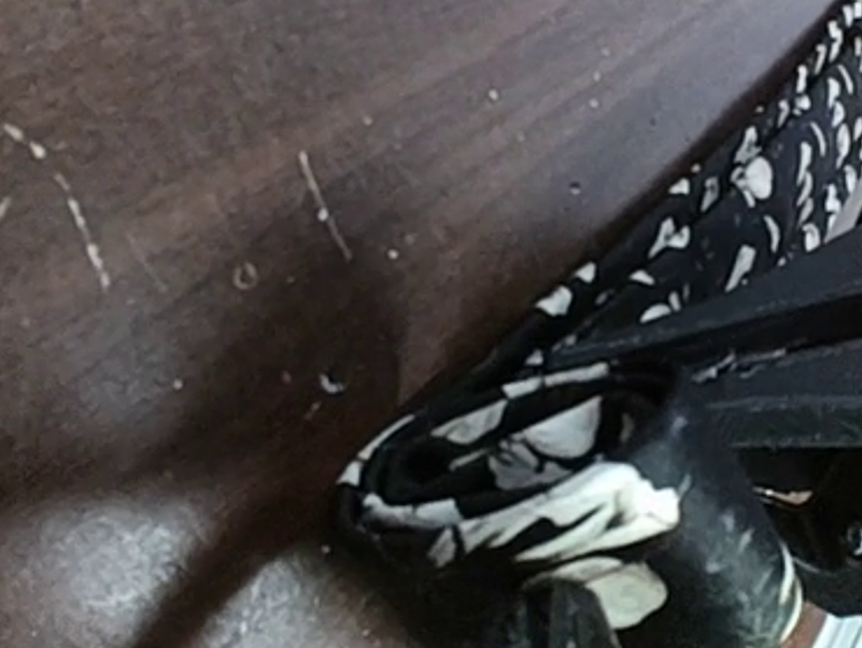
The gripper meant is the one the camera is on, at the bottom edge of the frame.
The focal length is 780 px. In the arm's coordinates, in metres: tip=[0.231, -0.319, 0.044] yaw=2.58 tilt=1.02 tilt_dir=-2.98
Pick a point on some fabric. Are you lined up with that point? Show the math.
Fabric: at (530, 483)
Going straight down, the gripper lands at: (372, 566)
Offset right in the image ≈ 0.000 m
Offset up in the image ≈ 0.019 m
Image right, in the arm's axes = (cos(yaw), sin(yaw)) = (cos(2.58), sin(2.58)) = (-0.846, 0.533)
Image up, in the arm's axes = (-sin(yaw), cos(yaw)) = (-0.533, -0.846)
Move = offset right * image right + offset up * image up = 0.000 * (-0.846, 0.533) + 0.019 * (-0.533, -0.846) = (-0.010, -0.016) m
Target = tip + move = (0.231, -0.319) + (-0.010, -0.016) = (0.221, -0.335) m
Length of the move = sqrt((-0.010)^2 + (-0.016)^2) = 0.019 m
Lined up (within 0.02 m)? 0.019 < 0.02, so yes
